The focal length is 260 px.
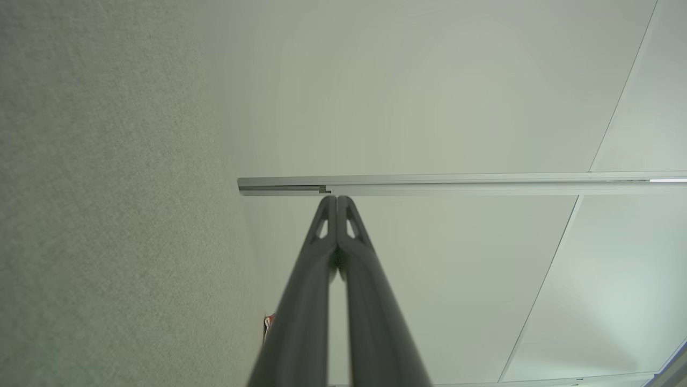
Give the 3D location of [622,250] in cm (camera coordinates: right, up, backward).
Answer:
(89.4, -20.7, -80.5)

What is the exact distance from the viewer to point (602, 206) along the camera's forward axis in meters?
0.75

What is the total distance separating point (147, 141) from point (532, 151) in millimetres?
831

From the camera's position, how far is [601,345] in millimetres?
990

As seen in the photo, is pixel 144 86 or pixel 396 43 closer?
pixel 144 86

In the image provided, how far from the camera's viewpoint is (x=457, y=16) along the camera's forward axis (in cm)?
56.8

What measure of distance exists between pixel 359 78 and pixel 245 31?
0.28 meters

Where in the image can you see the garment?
[268, 321]

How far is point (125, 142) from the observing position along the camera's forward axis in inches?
7.54

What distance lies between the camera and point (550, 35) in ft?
1.91

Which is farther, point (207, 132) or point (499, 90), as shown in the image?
point (499, 90)

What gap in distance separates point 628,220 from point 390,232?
71.6 centimetres

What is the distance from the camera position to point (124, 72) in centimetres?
19.2

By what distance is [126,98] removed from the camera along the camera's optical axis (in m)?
0.19

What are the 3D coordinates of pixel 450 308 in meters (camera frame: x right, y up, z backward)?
(0.386, -0.443, -0.946)

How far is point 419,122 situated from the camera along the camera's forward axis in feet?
2.20

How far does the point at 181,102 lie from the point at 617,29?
902 mm

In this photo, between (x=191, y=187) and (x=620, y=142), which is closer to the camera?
(x=191, y=187)
